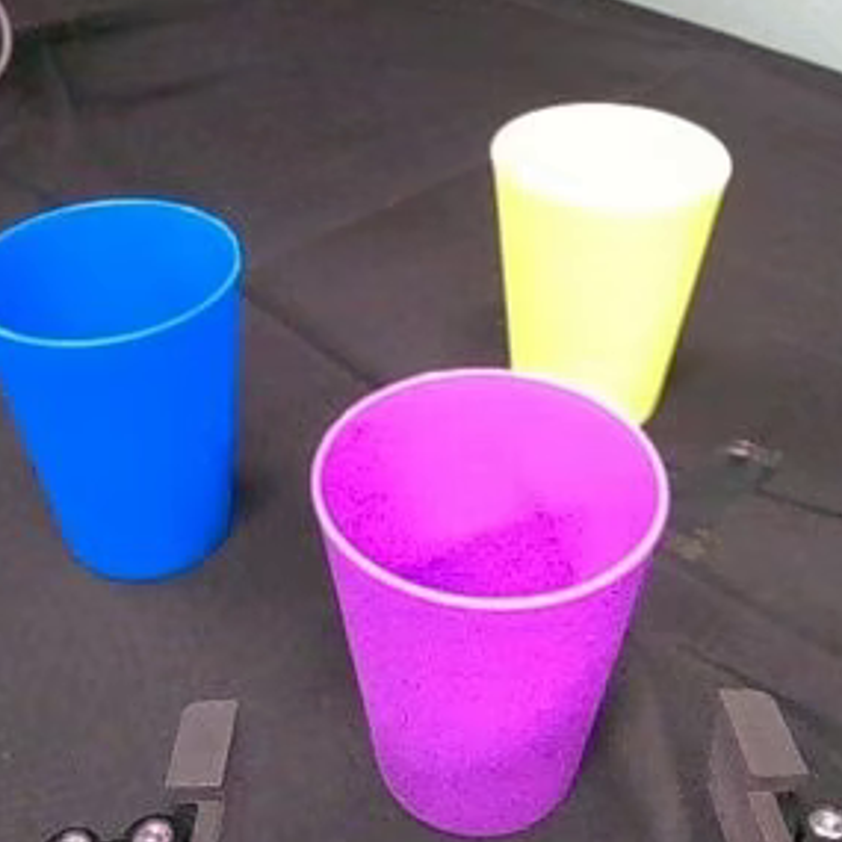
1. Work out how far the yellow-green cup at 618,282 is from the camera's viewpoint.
303 millimetres
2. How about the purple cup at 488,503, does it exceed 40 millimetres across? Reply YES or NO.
YES
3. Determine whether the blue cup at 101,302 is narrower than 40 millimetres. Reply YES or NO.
NO
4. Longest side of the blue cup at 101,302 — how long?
94 millimetres
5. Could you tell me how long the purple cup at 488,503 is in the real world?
89 millimetres
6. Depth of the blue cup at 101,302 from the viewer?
305 millimetres
